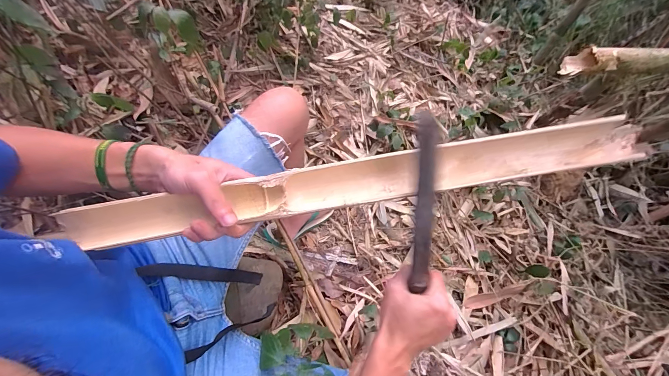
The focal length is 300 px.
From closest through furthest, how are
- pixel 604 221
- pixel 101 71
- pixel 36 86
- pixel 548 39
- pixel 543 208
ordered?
pixel 36 86 < pixel 101 71 < pixel 543 208 < pixel 604 221 < pixel 548 39

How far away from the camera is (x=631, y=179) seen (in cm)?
177.9

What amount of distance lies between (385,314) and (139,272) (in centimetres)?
34.9

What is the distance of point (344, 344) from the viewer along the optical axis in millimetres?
830

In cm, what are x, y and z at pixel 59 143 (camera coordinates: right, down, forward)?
(-31.4, -5.1, 34.8)

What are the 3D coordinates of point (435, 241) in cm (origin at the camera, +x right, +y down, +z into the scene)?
(37.9, 20.2, 114.6)

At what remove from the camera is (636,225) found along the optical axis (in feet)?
5.721

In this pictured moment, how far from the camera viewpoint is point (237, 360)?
0.487m

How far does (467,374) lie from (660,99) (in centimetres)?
193.5

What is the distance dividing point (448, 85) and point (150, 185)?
4.706 feet

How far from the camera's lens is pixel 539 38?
201.9 centimetres

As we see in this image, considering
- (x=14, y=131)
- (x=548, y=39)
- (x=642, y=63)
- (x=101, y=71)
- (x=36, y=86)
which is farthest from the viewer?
(x=548, y=39)

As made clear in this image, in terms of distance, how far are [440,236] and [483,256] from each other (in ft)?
0.542

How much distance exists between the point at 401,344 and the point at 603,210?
6.807ft

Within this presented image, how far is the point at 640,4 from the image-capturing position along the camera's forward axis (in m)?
1.800

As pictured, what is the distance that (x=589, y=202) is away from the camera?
5.872 ft

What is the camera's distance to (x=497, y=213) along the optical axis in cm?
128.1

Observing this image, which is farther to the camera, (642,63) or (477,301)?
(477,301)

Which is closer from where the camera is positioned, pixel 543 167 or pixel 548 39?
pixel 543 167

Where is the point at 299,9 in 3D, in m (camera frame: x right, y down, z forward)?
(-0.167, -0.858, 1.463)

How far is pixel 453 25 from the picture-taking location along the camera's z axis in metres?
1.850

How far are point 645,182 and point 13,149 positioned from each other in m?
2.562

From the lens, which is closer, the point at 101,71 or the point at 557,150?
the point at 557,150
